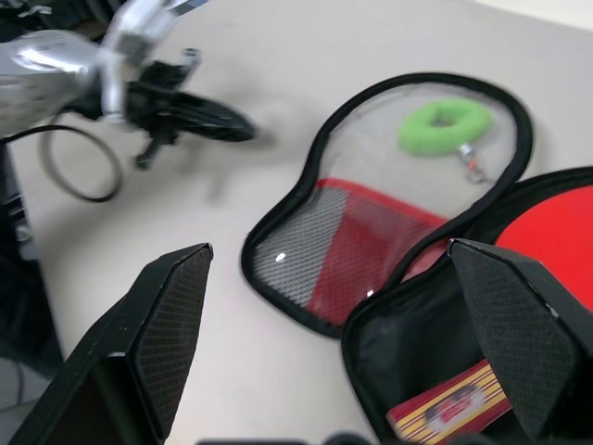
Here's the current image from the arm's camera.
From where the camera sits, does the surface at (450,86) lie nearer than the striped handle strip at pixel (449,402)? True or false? False
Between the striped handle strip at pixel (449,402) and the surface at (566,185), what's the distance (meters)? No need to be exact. 0.19 m
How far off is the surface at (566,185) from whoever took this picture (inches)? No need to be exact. 11 in
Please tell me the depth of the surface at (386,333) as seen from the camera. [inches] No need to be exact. 9 in
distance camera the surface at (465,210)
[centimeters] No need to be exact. 27 cm
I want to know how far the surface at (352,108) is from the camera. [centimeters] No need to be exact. 38 cm
